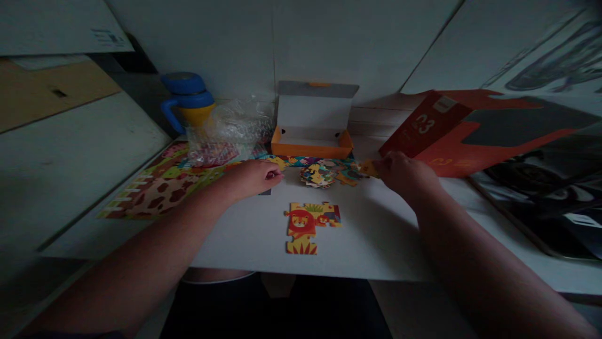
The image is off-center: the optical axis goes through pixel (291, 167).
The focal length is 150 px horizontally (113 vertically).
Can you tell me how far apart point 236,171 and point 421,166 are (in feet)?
1.15

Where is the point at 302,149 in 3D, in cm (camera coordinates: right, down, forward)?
(3.4, -7.1, 43.2)

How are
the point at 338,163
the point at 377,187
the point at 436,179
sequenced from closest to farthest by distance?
the point at 436,179 → the point at 377,187 → the point at 338,163

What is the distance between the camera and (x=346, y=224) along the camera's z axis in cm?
28.8

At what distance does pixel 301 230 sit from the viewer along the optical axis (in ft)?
0.91

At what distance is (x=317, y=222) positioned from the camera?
0.951 ft

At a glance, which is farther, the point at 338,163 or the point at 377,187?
the point at 338,163

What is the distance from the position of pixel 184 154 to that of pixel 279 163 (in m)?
0.28

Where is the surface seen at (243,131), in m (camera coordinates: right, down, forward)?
(-0.123, -0.122, 0.368)

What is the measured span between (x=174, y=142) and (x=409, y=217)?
27.20 inches

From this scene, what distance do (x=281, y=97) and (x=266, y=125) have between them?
124 mm

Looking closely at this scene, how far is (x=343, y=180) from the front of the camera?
0.37 m

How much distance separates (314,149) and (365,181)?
0.585 feet

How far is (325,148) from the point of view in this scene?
0.42 metres

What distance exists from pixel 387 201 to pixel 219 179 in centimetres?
35.9

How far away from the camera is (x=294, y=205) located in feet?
1.04

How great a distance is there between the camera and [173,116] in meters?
0.38

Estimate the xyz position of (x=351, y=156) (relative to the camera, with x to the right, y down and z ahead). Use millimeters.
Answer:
(180, -42, 438)

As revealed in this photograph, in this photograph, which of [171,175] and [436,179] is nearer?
[436,179]

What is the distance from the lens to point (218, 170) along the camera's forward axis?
0.38 meters

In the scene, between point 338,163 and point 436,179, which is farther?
point 338,163

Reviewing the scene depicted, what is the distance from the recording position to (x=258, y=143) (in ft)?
1.52

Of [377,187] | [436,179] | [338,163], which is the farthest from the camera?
[338,163]
